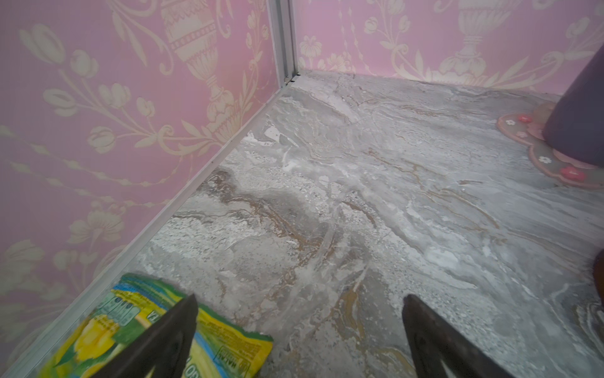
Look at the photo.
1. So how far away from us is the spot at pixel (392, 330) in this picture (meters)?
About 0.143 m.
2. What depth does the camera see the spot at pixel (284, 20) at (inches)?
It's about 15.8 in away.
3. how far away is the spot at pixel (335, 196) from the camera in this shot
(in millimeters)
219 mm from the camera.
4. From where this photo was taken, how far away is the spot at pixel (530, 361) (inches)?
5.0 in or so.
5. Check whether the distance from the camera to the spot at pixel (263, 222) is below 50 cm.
yes
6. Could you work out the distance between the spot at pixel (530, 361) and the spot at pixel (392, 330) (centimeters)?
I'd say 7.9 cm.
